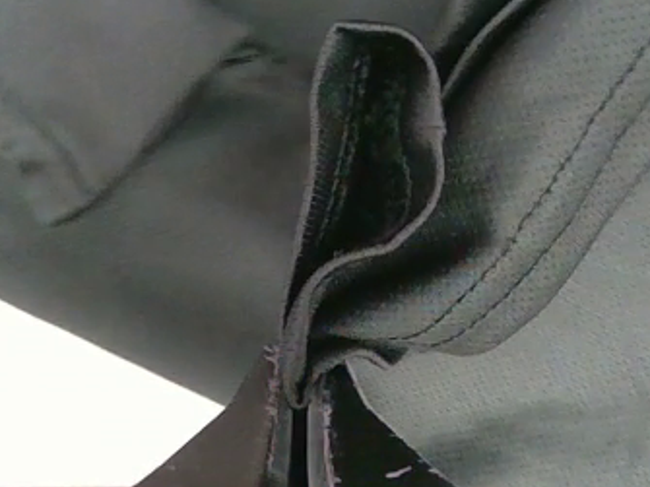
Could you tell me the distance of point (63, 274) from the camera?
19.0 cm

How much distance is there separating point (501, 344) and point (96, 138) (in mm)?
103

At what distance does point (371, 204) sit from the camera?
13.2cm

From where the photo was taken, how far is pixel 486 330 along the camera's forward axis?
0.137 metres

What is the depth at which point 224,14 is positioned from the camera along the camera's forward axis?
0.532 ft

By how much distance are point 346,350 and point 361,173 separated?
1.20 inches

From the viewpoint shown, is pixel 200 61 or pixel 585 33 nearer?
pixel 585 33

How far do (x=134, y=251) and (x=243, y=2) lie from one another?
2.56 inches

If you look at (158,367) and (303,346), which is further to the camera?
(158,367)

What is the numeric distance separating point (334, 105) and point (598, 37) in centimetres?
4.3

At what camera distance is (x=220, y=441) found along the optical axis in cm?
9.4

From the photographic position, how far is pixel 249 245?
0.588 feet

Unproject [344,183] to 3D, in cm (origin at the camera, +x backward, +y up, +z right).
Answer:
(-13.0, 1.0, 0.3)

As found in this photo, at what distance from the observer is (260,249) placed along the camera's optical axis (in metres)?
0.179

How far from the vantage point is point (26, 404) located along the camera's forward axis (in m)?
0.208

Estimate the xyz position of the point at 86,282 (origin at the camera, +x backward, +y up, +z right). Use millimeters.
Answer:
(-190, -10, -61)

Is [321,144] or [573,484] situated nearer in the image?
[321,144]

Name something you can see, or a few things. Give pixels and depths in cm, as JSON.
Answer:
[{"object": "black cloth", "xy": [375, 167], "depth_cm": 13.1}]
